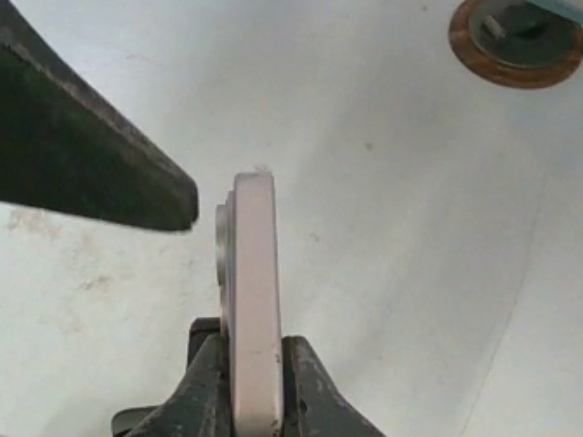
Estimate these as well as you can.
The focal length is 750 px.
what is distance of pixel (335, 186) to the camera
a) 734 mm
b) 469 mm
b)
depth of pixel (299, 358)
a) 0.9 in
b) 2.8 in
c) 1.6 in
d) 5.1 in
d)
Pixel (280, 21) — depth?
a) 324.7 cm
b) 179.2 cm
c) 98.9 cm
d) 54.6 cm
d)
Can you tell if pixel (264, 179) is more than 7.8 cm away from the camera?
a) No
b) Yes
b)
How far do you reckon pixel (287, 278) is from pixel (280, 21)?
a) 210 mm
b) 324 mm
a)
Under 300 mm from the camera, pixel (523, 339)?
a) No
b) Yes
a)
